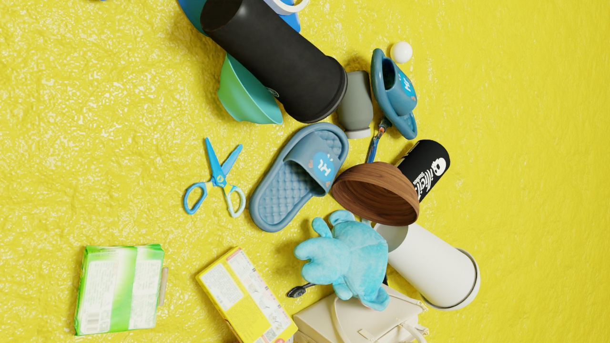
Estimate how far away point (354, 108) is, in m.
0.702
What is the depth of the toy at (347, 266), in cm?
70.6
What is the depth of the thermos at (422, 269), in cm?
82.7
